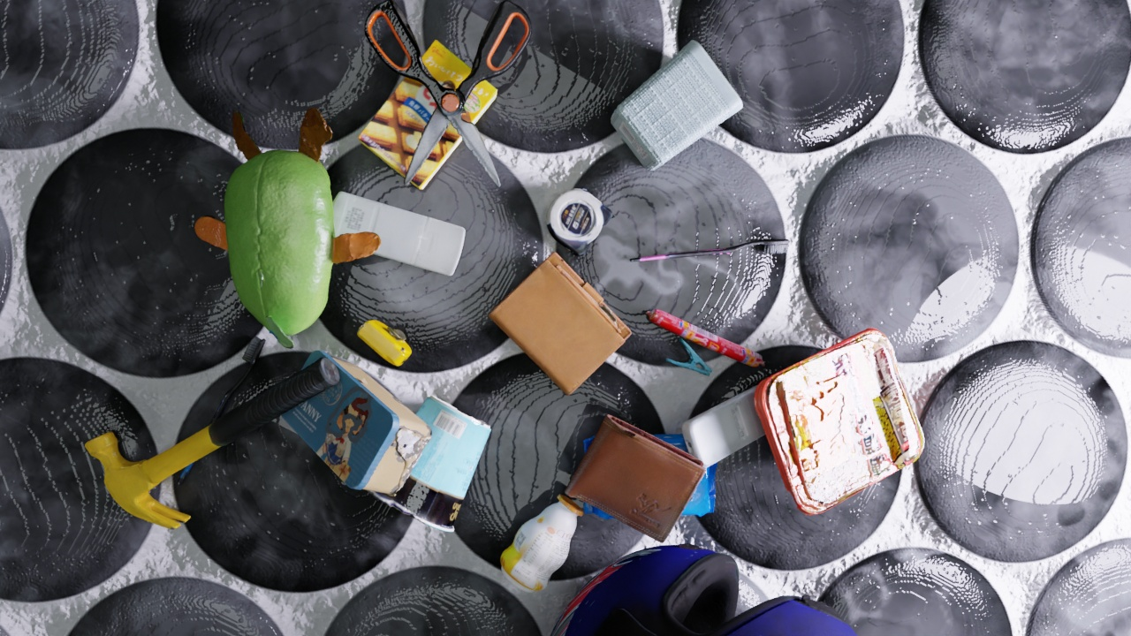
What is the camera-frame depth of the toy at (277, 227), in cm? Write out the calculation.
Opposite edges: (315, 108), (283, 346)
Physical span across the line of sight ≈ 25.4 cm
Span in pixels = √((315 − 283)² + (346 − 108)²) = 240 px
Focal length ≈ 810 px
Depth = focal length × physical span / span in pixels = 810 × 25.4 / 240 = 85.7 cm
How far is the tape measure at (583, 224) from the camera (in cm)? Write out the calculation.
Opposite edges: (594, 195), (558, 242)
Physical span across the line of sight ≈ 6.6 cm
Span in pixels = √((594 − 558)² + (242 − 195)²) = 59 px
Depth = focal length × physical span / span in pixels = 810 × 6.6 / 59 = 90.6 cm
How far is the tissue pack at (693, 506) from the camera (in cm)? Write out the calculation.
Opposite edges: (582, 503), (716, 499)
Physical span across the line of sight ≈ 15.3 cm
Span in pixels = √((716 − 582)² + (503 − 499)²) = 134 px
Depth = focal length × physical span / span in pixels = 810 × 15.3 / 134 = 92.5 cm
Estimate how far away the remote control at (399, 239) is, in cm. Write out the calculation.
Opposite edges: (333, 215), (462, 253)
Physical span across the line of sight ≈ 14.9 cm
Span in pixels = √((462 − 333)² + (253 − 215)²) = 134 px
Depth = focal length × physical span / span in pixels = 810 × 14.9 / 134 = 90.1 cm
